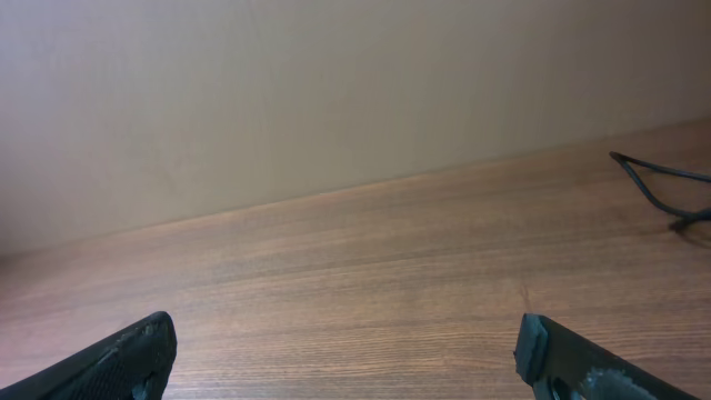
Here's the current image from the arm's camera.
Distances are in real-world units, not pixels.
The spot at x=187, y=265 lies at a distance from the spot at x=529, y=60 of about 0.596 meters.
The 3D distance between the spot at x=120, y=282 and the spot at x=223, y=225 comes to 0.181 meters.
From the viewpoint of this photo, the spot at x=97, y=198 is 0.741 meters away.
